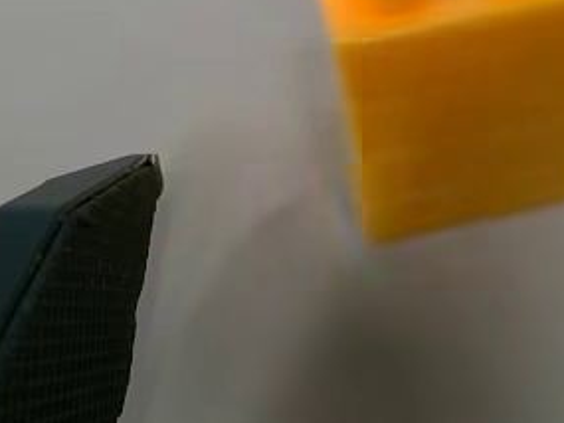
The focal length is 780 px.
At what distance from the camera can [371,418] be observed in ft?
0.303

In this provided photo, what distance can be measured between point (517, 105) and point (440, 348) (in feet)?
0.103

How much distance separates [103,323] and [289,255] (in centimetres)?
3.2

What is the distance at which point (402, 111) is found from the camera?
87 millimetres

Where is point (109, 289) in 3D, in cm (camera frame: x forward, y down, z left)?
(8.3, 0.8, 1.7)

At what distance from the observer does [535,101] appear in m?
0.089

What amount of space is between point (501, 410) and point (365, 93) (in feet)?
0.132

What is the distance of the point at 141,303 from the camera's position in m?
0.106

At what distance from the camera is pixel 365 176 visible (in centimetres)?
9.3

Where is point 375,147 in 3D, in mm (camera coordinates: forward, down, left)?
(90, -8, -11)

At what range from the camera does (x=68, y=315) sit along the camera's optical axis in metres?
0.073

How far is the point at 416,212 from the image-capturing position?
0.329ft

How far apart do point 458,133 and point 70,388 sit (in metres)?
0.050

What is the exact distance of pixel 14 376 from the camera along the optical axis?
64mm

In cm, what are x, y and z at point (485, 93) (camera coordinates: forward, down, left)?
(8.7, -1.3, -2.3)

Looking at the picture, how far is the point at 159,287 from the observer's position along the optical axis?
10.7 cm
